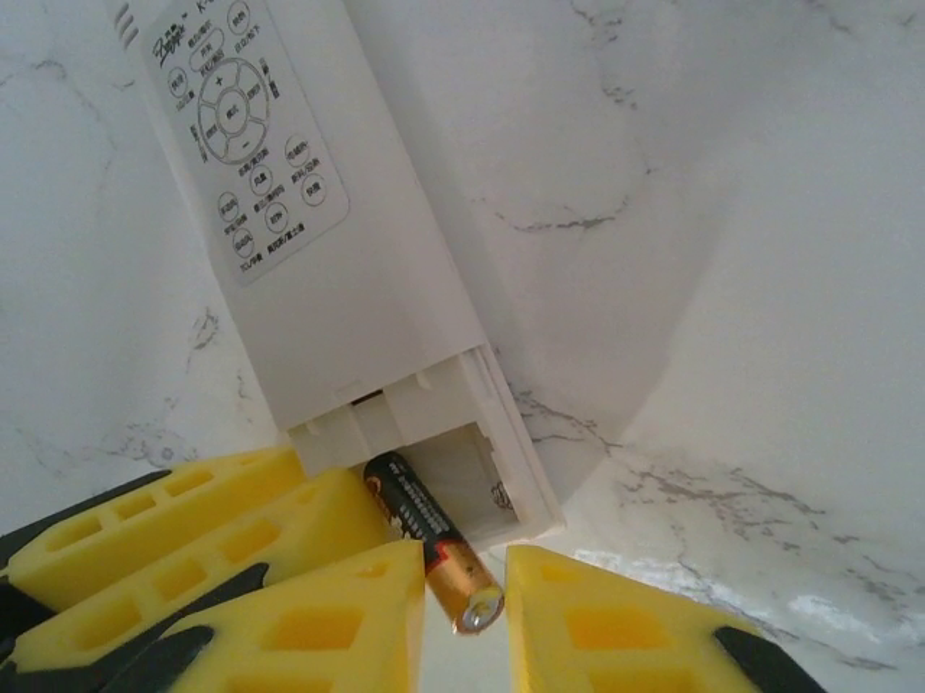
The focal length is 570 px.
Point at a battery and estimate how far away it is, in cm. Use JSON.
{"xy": [470, 595], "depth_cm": 10.2}
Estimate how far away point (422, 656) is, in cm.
13.9
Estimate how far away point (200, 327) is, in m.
0.158
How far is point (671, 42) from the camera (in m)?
0.094
